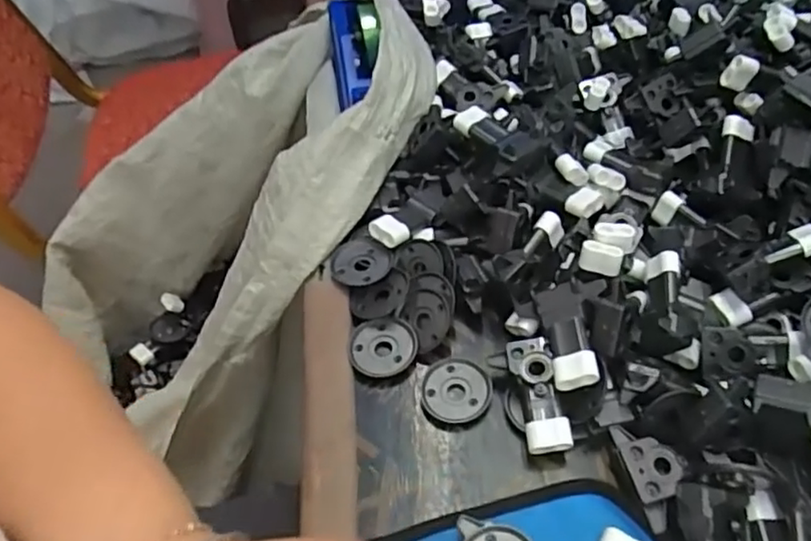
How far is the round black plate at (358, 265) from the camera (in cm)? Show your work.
Edges: (330, 262), (393, 262)
True size ≈ 4.4 cm
Size in pixels = 393 − 330 = 63 px
Focal length ≈ 640 px
Depth = focal length × true size / size in pixels = 640 × 4.4 / 63 = 44.7 cm
